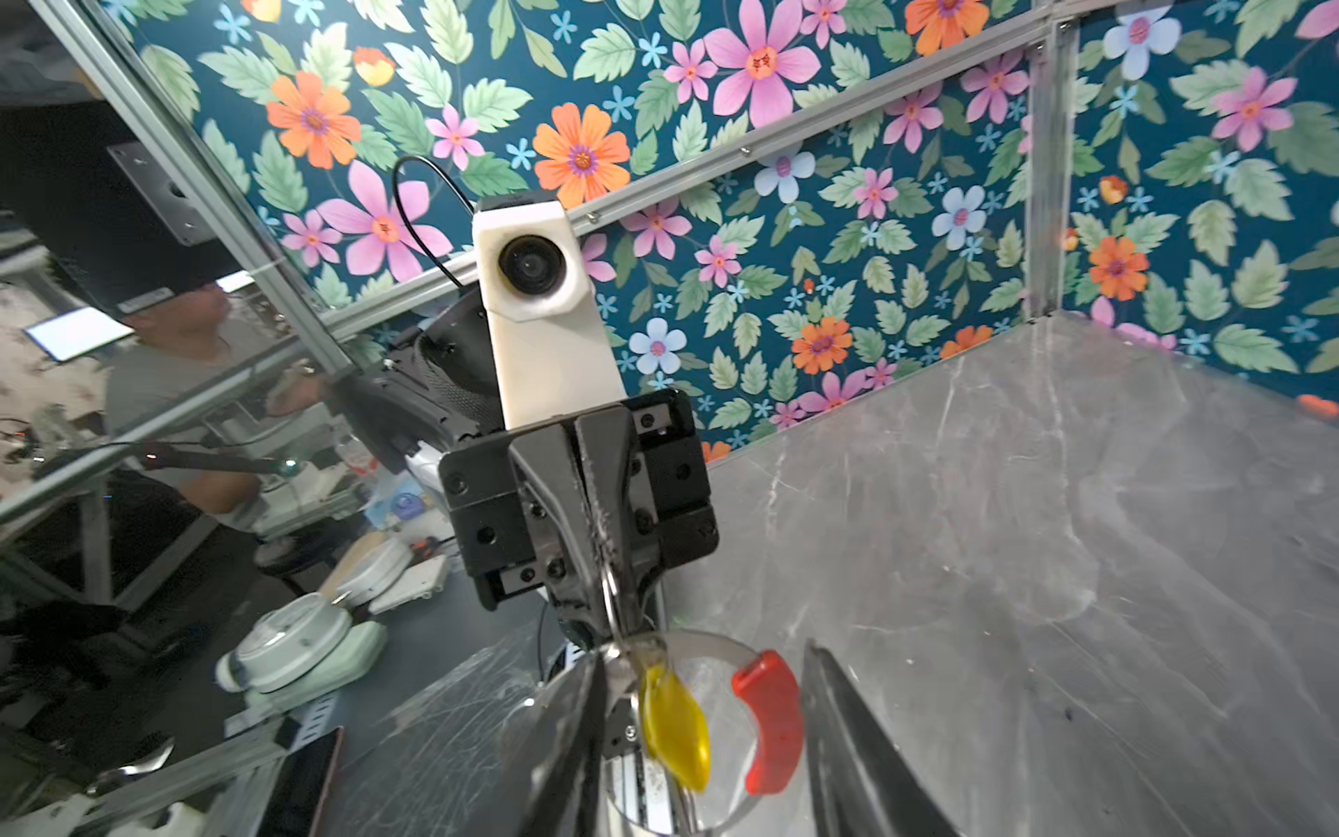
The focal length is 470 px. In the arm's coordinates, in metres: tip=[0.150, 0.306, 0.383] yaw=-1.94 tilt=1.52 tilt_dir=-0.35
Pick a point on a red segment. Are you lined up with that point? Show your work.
Red segment: pixel (774, 771)
Spot straight below the gripper: below the picture
Error right in the picture ≈ 0.002 m
Error up in the picture ≈ 0.009 m
Picture right, in the arm's axes = (cos(yaw), sin(yaw)) = (cos(-1.94), sin(-1.94)) = (-0.361, -0.933)
Picture up, in the arm's axes = (-sin(yaw), cos(yaw)) = (0.933, -0.361)
Move = error right * picture right + error up * picture up = 0.002 * (-0.361, -0.933) + 0.009 * (0.933, -0.361) = (0.008, -0.005) m
Goal = tip + move = (0.150, 0.306) + (0.008, -0.005) = (0.158, 0.301) m
Distance to move = sqrt(0.008^2 + (-0.005)^2) = 0.009 m
Lined up (within 0.02 m)? 0.009 < 0.02, so yes
